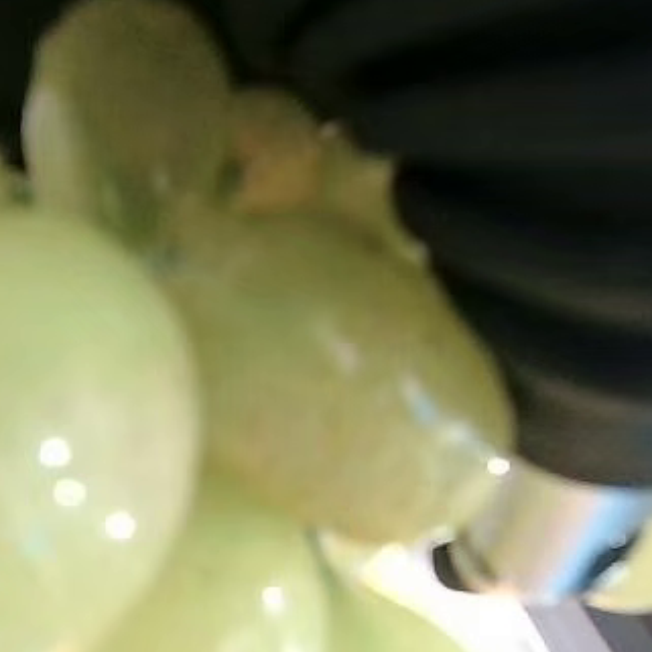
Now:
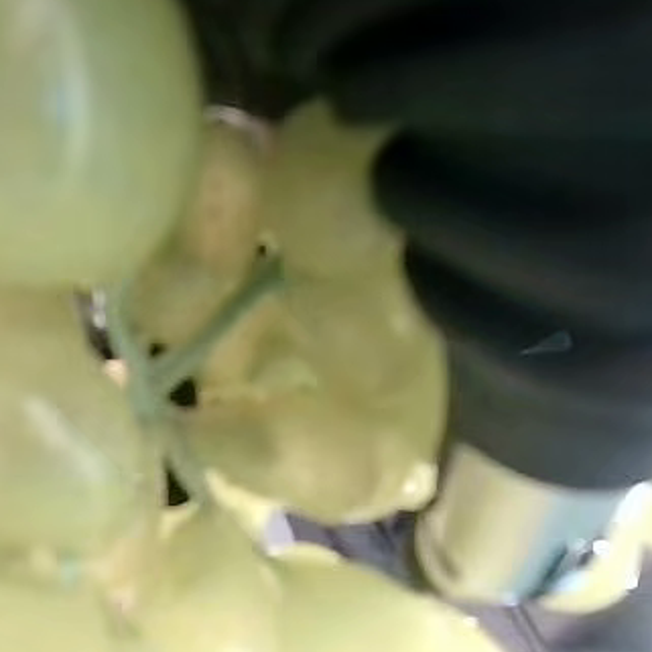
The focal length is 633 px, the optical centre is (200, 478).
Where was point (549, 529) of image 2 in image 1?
on the gripper
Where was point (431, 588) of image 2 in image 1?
on the gripper
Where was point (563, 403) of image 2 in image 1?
on the gripper
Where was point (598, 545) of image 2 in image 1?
on the gripper
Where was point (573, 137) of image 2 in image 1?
moved
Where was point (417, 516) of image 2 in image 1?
on the gripper
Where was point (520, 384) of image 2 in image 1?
on the gripper
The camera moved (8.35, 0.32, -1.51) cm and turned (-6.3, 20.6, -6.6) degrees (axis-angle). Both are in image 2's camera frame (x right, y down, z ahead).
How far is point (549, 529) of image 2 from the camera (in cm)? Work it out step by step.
In image 1: it moves with the camera, so can't triangulate
Depth: about 7.5 cm
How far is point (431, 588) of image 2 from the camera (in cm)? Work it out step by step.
In image 1: it moves with the camera, so can't triangulate
Depth: about 9.2 cm
